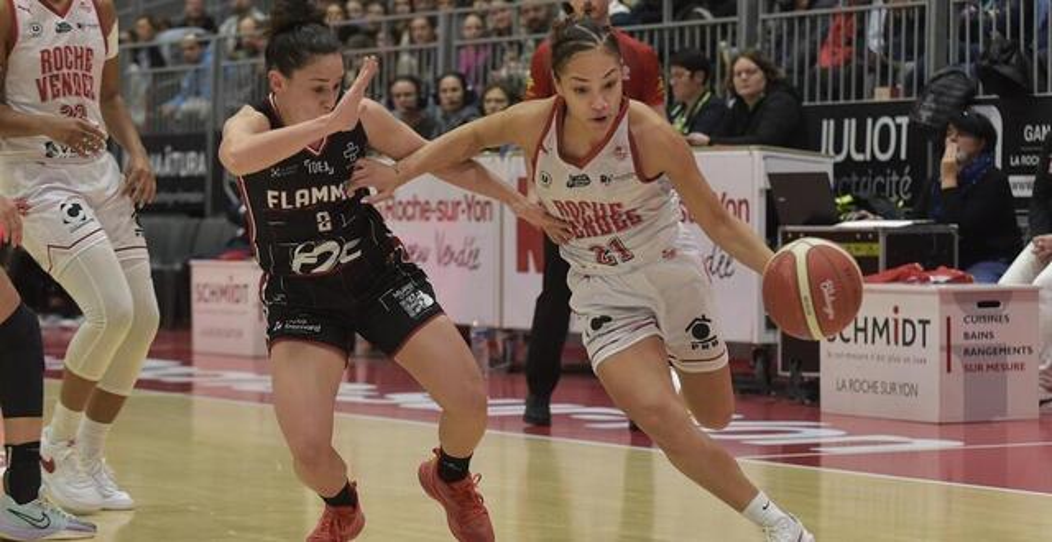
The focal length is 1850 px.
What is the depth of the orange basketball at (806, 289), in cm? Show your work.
Edges: (813, 237), (813, 341)
Real size ≈ 29.7 cm
Apparent size = 341 - 237 = 104 px
Distance from the camera = focal length * real size / apparent size = 1850 * 29.7 / 104 = 528.3 cm
